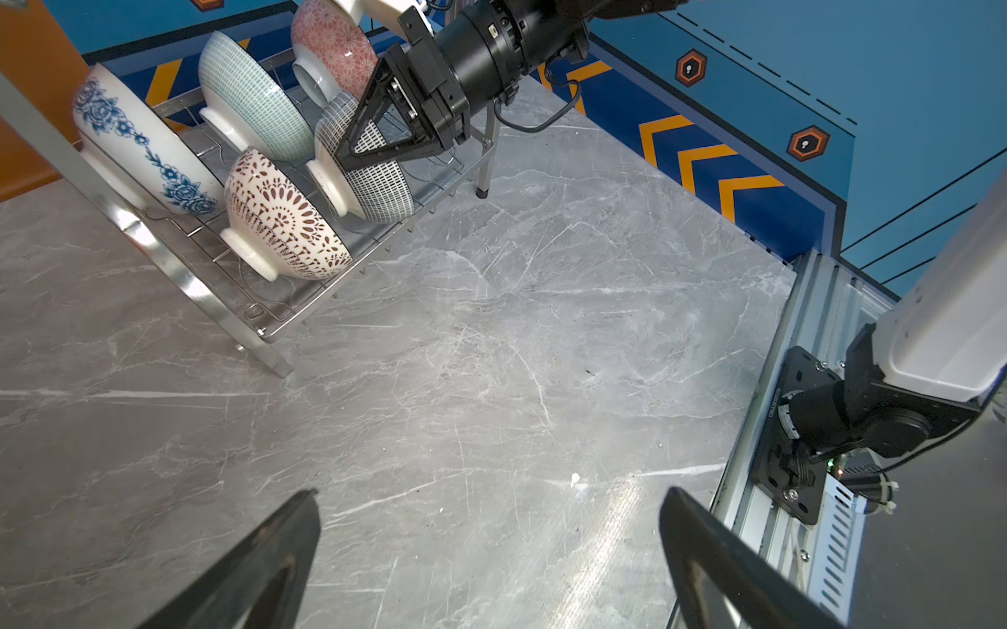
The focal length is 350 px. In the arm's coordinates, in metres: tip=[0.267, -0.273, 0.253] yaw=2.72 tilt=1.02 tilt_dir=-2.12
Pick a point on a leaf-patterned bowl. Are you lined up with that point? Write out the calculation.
Leaf-patterned bowl: pixel (284, 217)
Going straight down, the gripper lands at: (435, 525)
Offset right in the image ≈ -0.133 m
Offset up in the image ≈ 0.179 m
Image right, in the arm's axes = (cos(yaw), sin(yaw)) = (cos(2.72), sin(2.72)) = (-0.912, 0.409)
Image up, in the arm's axes = (-sin(yaw), cos(yaw)) = (-0.409, -0.912)
Move = offset right · image right + offset up · image up = -0.133 · (-0.912, 0.409) + 0.179 · (-0.409, -0.912) = (0.048, -0.218) m
Target = tip + move = (0.267, -0.273) + (0.048, -0.218) = (0.315, -0.491) m
Length of the move = √(0.048² + (-0.218)²) = 0.223 m
Lined up (within 0.02 m)? 0.223 ≥ 0.02, so no
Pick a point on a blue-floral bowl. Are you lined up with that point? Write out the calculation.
Blue-floral bowl: pixel (141, 146)
Going straight down, the gripper lands at: (435, 525)
Offset right in the image ≈ -0.235 m
Offset up in the image ≈ 0.216 m
Image right, in the arm's axes = (cos(yaw), sin(yaw)) = (cos(2.72), sin(2.72)) = (-0.912, 0.409)
Image up, in the arm's axes = (-sin(yaw), cos(yaw)) = (-0.409, -0.912)
Move = offset right · image right + offset up · image up = -0.235 · (-0.912, 0.409) + 0.216 · (-0.409, -0.912) = (0.126, -0.293) m
Target = tip + move = (0.267, -0.273) + (0.126, -0.293) = (0.393, -0.566) m
Length of the move = √(0.126² + (-0.293)²) = 0.319 m
Lined up (within 0.02 m)? 0.319 ≥ 0.02, so no
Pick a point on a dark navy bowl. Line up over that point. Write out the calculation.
Dark navy bowl: pixel (376, 191)
Going straight down, the gripper lands at: (435, 525)
Offset right in the image ≈ -0.076 m
Offset up in the image ≈ 0.226 m
Image right, in the arm's axes = (cos(yaw), sin(yaw)) = (cos(2.72), sin(2.72)) = (-0.912, 0.409)
Image up, in the arm's axes = (-sin(yaw), cos(yaw)) = (-0.409, -0.912)
Move = offset right · image right + offset up · image up = -0.076 · (-0.912, 0.409) + 0.226 · (-0.409, -0.912) = (-0.023, -0.237) m
Target = tip + move = (0.267, -0.273) + (-0.023, -0.237) = (0.244, -0.510) m
Length of the move = √((-0.023)² + (-0.237)²) = 0.238 m
Lined up before the move (within 0.02 m)? 0.238 ≥ 0.02, so no
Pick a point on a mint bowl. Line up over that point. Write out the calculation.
Mint bowl: pixel (249, 99)
Going straight down, the gripper lands at: (435, 525)
Offset right in the image ≈ -0.191 m
Offset up in the image ≈ 0.295 m
Image right, in the arm's axes = (cos(yaw), sin(yaw)) = (cos(2.72), sin(2.72)) = (-0.912, 0.409)
Image up, in the arm's axes = (-sin(yaw), cos(yaw)) = (-0.409, -0.912)
Move = offset right · image right + offset up · image up = -0.191 · (-0.912, 0.409) + 0.295 · (-0.409, -0.912) = (0.054, -0.347) m
Target = tip + move = (0.267, -0.273) + (0.054, -0.347) = (0.321, -0.620) m
Length of the move = √(0.054² + (-0.347)²) = 0.351 m
Lined up before the move (within 0.02 m)? 0.351 ≥ 0.02, so no
